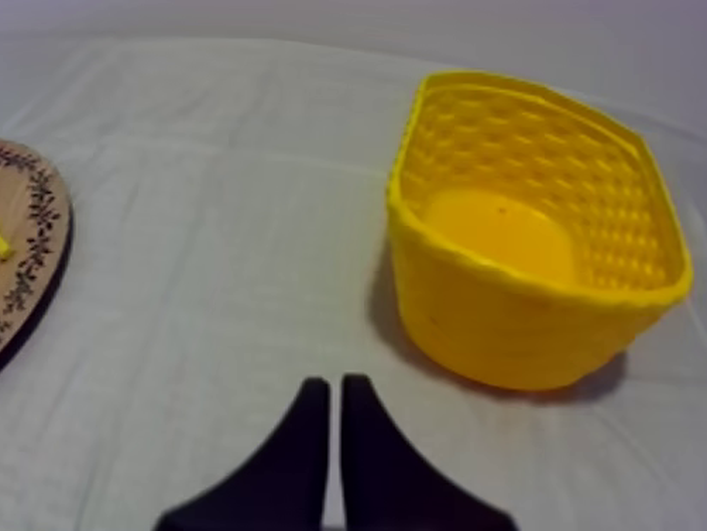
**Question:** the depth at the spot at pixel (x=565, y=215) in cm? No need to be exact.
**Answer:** 42 cm

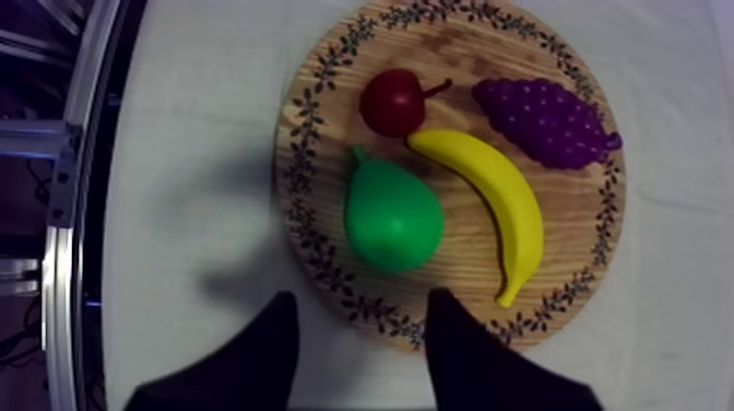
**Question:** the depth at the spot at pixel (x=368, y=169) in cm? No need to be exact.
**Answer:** 27 cm

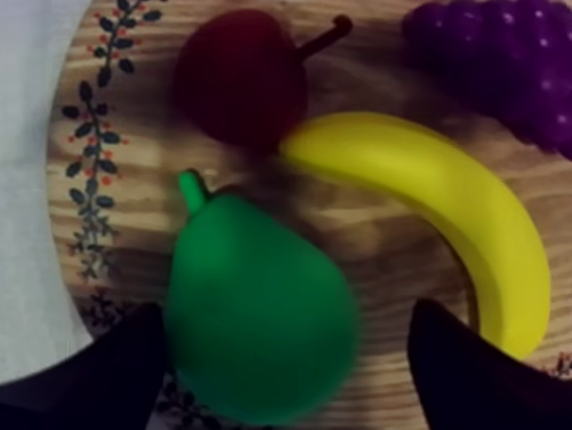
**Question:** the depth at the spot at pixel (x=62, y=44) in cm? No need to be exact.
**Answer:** 16 cm

